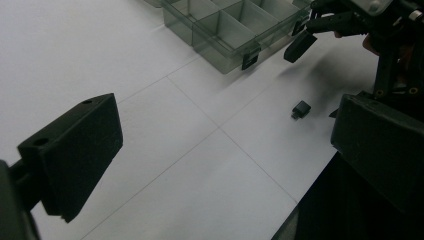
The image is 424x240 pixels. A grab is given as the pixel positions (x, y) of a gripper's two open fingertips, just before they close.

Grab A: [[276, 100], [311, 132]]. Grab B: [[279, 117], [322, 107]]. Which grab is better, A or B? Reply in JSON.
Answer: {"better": "B", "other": "slips"}

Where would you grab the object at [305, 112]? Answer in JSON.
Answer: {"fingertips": [[289, 100], [313, 120]]}

